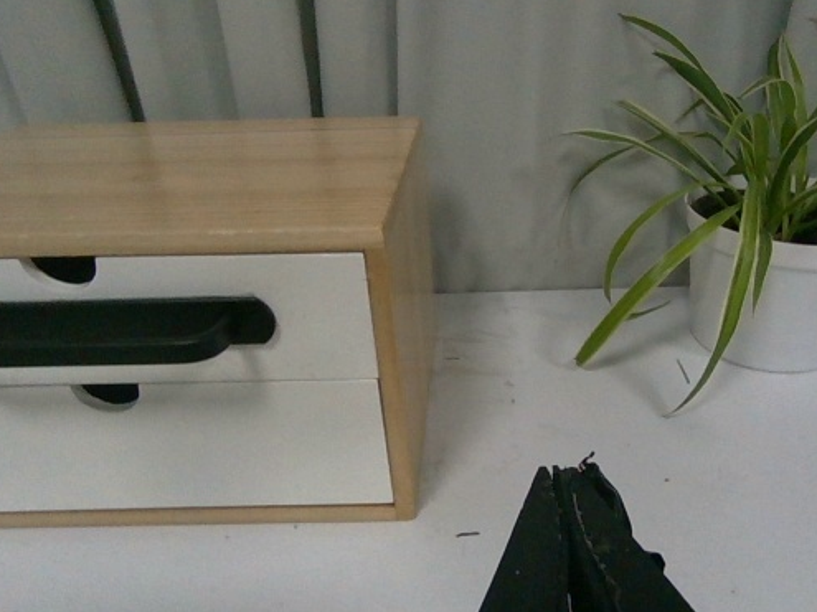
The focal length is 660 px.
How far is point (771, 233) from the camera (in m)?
0.528
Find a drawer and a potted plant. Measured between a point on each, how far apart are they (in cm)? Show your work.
Drawer: at (198, 444), depth: about 39.4 cm
Potted plant: at (773, 216), depth: about 52.5 cm
Gap in the image plane: about 43.5 cm
Depth gap = 52.5 - 39.4 = 13.1 cm
Distance = sqrt(gap in the image plane^2 + depth gap^2) = sqrt(43.5^2 + 13.1^2) = 45.4 cm
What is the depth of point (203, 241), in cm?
32.8
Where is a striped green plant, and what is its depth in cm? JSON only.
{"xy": [748, 155], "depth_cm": 52.2}
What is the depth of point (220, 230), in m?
0.329
